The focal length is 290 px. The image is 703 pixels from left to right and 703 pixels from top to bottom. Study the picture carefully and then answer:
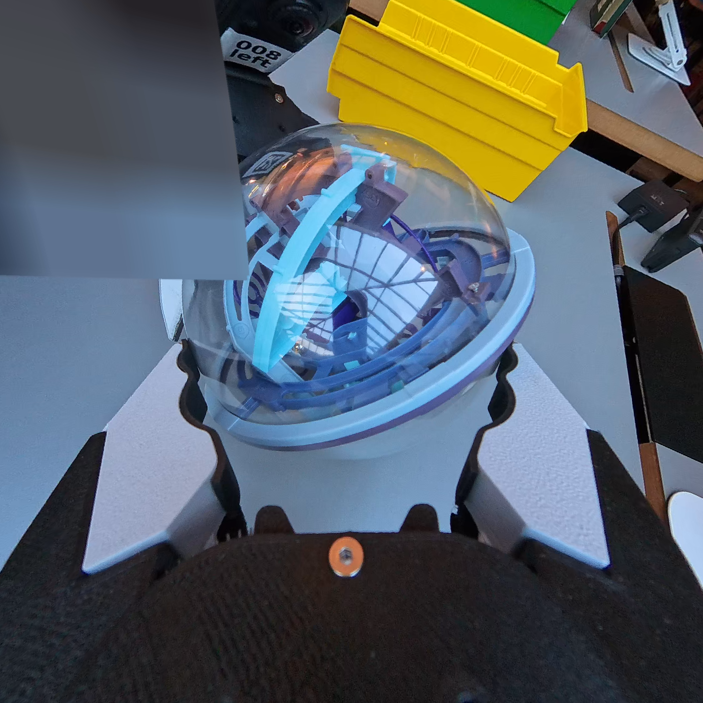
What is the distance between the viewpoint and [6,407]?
180mm

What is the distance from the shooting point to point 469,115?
339mm

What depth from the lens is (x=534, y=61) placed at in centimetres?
42.4

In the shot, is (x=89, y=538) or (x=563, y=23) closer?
(x=89, y=538)

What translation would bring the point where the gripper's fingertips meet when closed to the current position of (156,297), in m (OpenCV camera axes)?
(-0.153, -0.029, 0.080)

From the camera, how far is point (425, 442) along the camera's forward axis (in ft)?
0.761

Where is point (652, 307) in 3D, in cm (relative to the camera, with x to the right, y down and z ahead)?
(38.5, -5.7, 37.8)

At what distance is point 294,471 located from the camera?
202mm

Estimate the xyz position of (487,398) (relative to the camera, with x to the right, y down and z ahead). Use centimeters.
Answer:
(12.2, 4.2, 26.3)

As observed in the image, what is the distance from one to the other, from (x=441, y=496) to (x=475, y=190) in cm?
19.8

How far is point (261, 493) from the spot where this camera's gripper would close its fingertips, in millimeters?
126

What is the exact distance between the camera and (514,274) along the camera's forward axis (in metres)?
0.109

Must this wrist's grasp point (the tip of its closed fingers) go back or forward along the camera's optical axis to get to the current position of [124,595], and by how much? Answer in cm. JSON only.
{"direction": "back", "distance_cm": 10.4}

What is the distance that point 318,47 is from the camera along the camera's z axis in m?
0.473

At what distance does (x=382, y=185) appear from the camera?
0.110m

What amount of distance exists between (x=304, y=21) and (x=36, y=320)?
0.247 metres

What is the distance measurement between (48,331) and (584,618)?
29.8 centimetres

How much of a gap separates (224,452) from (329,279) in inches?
2.45

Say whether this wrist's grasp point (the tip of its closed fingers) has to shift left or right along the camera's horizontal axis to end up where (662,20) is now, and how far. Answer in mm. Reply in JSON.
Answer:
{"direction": "right", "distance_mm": 712}

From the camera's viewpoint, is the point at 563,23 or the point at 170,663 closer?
the point at 170,663

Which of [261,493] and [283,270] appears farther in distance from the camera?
[261,493]

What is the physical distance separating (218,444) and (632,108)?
0.833 m

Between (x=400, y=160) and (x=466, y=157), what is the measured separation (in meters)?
0.341

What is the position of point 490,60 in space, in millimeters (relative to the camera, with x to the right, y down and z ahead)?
(207, -431, 438)

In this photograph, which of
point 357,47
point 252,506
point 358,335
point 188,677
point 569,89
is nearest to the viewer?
point 188,677

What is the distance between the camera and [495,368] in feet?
0.381

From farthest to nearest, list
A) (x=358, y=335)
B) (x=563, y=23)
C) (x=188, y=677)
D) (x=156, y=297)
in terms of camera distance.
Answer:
(x=563, y=23) → (x=156, y=297) → (x=358, y=335) → (x=188, y=677)
